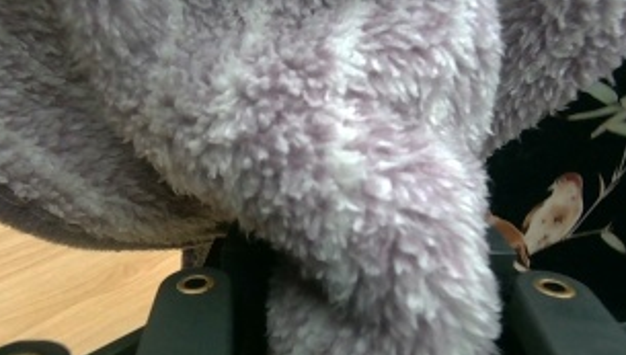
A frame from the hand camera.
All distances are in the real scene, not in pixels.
### how far away is the spot at x=206, y=44 from the spot at x=304, y=206
Roughly 30mm.

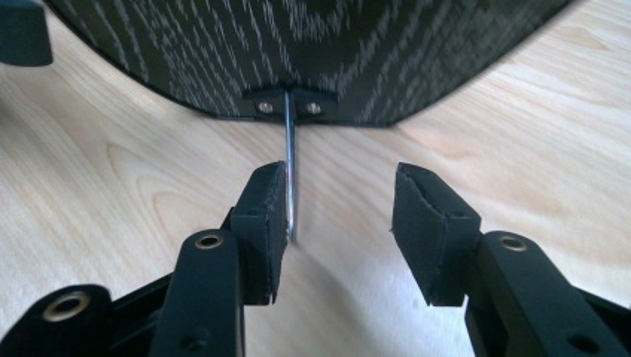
### how far away is the spot at x=408, y=124 from the spot at x=524, y=113
Roughly 74mm.

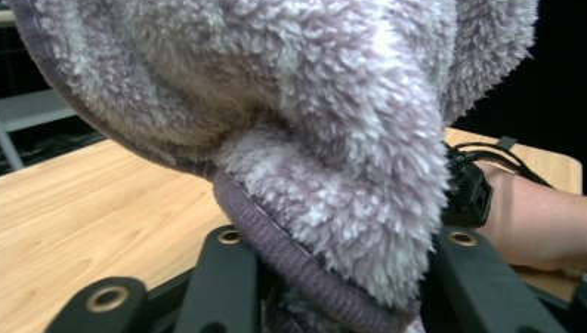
### how far away is the spot at x=160, y=296 from the spot at x=259, y=259
Roughly 22mm.

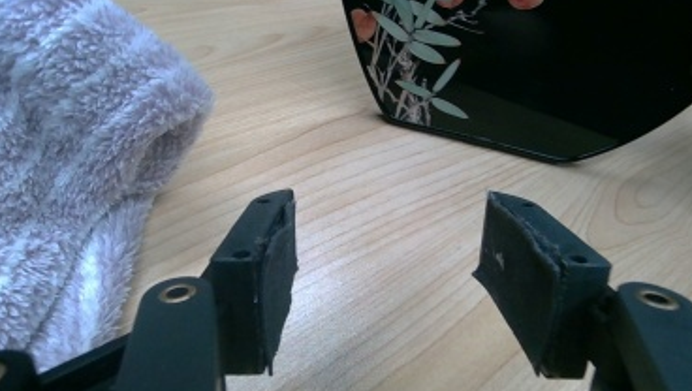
### how far away is the spot at x=645, y=102 from the spot at x=595, y=51
Roughly 35mm.

